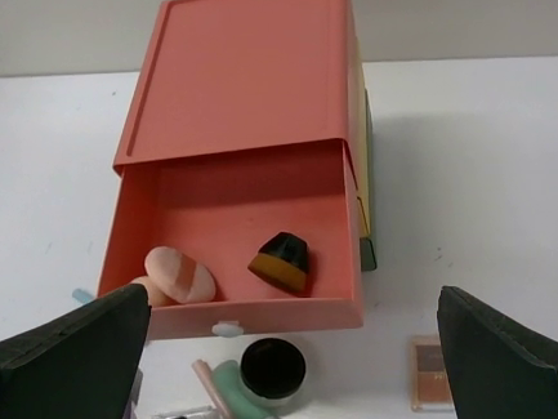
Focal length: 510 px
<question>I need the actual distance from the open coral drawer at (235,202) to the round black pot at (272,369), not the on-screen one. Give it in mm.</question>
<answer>about 161 mm</answer>
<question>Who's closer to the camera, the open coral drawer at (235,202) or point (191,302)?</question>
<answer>point (191,302)</answer>
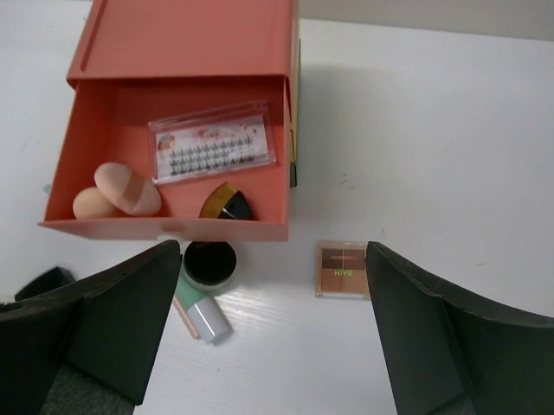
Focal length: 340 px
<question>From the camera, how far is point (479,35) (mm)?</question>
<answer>about 536 mm</answer>
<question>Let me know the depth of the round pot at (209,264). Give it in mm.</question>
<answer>about 398 mm</answer>
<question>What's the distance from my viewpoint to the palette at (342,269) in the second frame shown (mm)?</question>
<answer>about 414 mm</answer>
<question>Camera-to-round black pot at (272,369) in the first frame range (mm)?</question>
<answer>about 468 mm</answer>
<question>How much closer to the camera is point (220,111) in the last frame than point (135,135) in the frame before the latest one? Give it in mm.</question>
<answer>88 mm</answer>
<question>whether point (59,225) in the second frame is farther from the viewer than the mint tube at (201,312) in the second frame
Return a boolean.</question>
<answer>false</answer>
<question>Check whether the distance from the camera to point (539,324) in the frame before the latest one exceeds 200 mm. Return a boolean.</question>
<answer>true</answer>
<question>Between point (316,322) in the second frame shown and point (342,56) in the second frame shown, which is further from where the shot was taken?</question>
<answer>point (342,56) in the second frame shown</answer>
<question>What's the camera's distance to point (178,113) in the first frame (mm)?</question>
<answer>about 416 mm</answer>
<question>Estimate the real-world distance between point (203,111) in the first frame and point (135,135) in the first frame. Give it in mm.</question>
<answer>about 58 mm</answer>
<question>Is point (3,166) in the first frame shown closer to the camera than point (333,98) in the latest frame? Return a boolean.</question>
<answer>false</answer>
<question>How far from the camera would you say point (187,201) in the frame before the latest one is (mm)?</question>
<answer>about 447 mm</answer>
